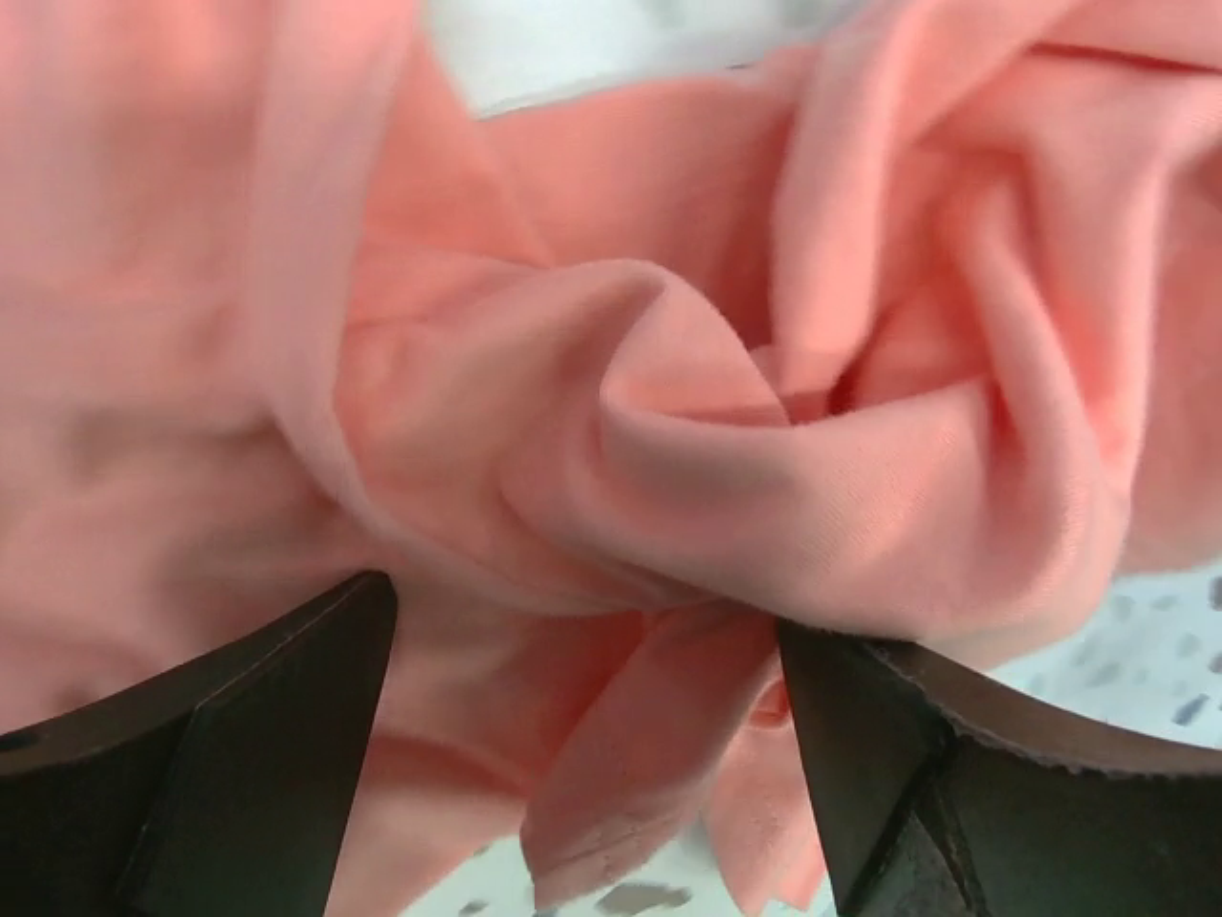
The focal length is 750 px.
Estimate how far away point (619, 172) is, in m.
0.138
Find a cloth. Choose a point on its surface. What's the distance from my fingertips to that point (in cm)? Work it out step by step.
Where the fingertips would meet: pixel (582, 587), depth ≈ 14.8 cm
Cloth: pixel (829, 335), depth ≈ 12.7 cm
Ahead = object depth − fingertip depth = 12.7 − 14.8 = -2.1 cm
Right of the fingertips ≈ 4.3 cm
Down from the fingertips ≈ -4.7 cm
Total distance = √(ahead² + right² + down²) = √((-2.1)² + 4.3² + (-4.7)²) = 6.7 cm
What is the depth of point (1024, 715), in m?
0.079
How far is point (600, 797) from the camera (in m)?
0.137
